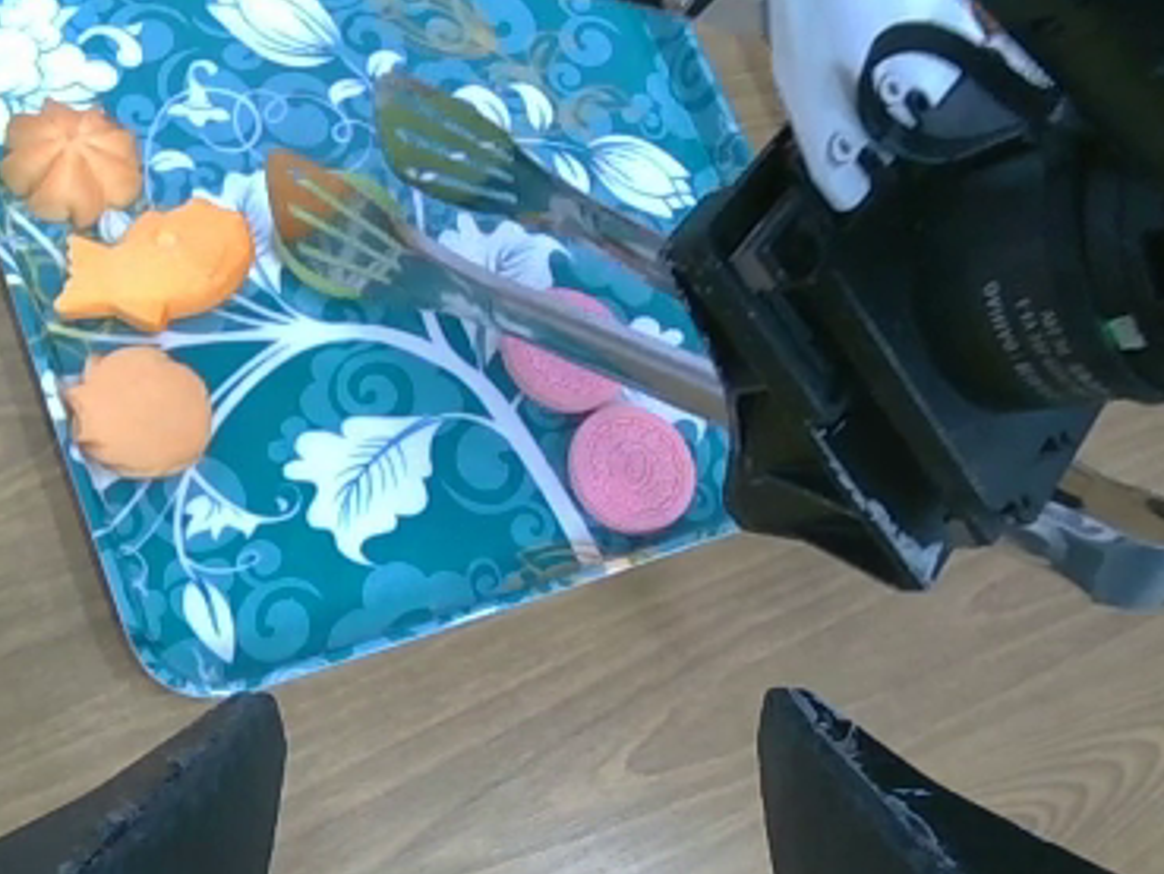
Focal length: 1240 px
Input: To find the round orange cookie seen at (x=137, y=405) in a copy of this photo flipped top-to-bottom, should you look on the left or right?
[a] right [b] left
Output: b
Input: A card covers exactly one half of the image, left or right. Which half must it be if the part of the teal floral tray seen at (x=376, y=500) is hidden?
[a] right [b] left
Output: b
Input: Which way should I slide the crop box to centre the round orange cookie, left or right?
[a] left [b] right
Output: a
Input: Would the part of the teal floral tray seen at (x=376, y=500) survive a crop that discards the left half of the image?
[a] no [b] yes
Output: a
